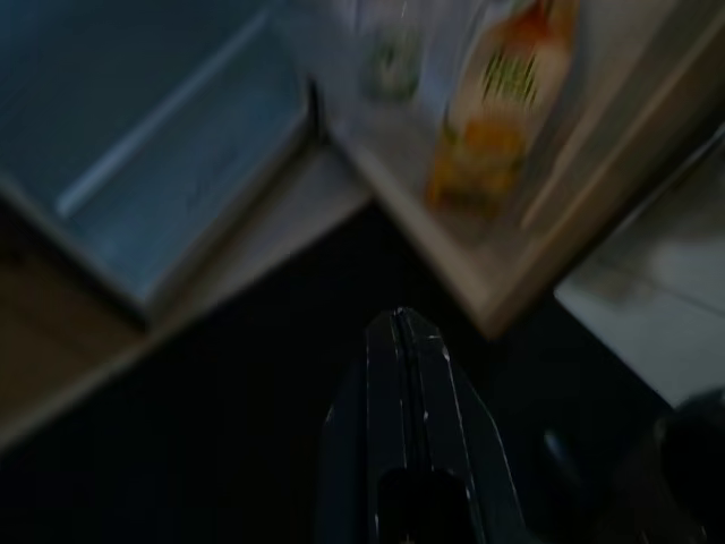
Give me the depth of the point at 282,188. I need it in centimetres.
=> 86.0 cm
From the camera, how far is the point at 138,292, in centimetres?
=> 68.1 cm
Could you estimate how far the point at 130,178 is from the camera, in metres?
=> 0.571 m
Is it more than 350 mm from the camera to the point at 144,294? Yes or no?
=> yes
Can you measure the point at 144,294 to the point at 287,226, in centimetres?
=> 26.6 cm
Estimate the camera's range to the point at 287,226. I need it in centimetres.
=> 82.6 cm
